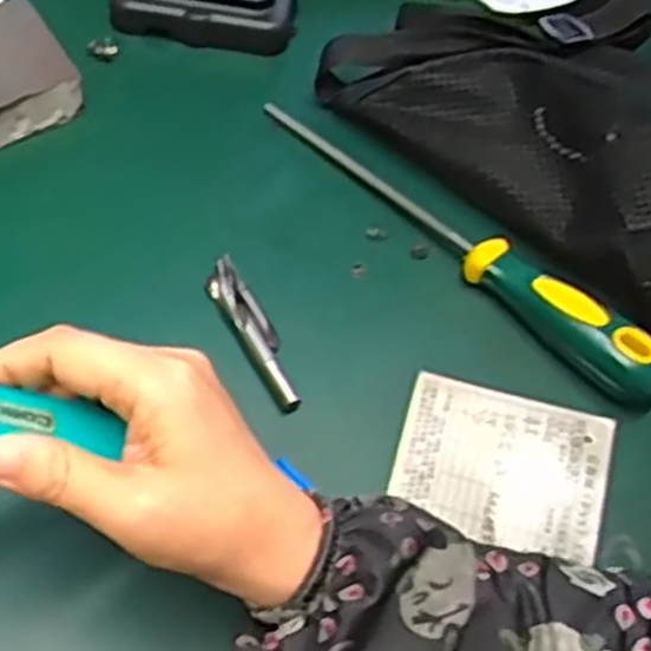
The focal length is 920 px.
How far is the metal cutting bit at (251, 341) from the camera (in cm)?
43.3
